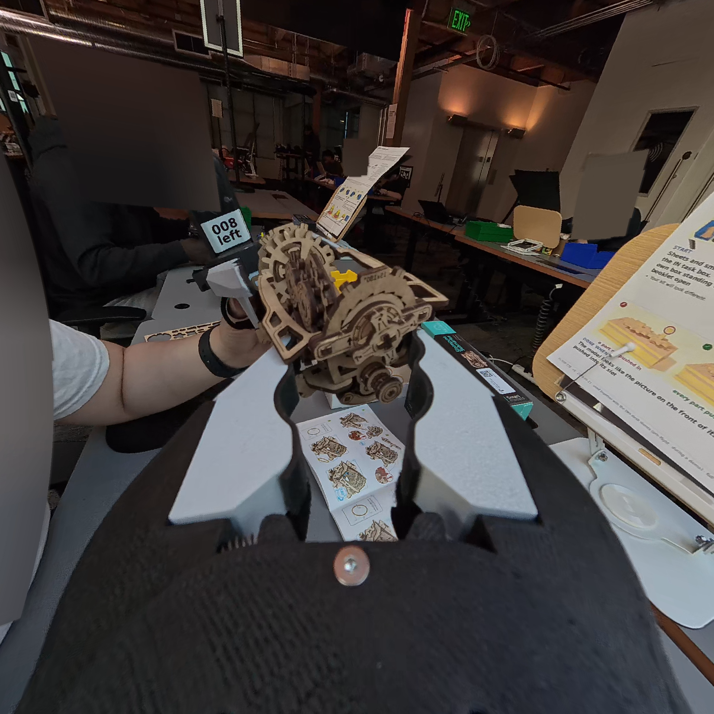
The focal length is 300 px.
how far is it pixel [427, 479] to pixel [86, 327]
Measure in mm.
1274

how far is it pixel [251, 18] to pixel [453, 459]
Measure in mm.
5527

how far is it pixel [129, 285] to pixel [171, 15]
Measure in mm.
7204

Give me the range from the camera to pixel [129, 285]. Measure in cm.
92.2

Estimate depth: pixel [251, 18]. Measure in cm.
358.4

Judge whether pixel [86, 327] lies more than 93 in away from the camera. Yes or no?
no

